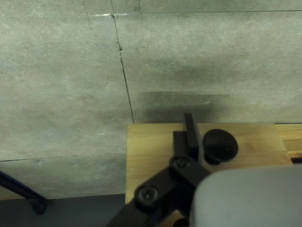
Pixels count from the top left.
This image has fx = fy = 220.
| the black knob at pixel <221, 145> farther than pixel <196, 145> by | 7 cm |
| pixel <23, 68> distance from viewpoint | 27 cm |
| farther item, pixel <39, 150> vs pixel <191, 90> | pixel <39, 150> |
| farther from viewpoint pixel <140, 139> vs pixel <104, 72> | pixel <104, 72> |
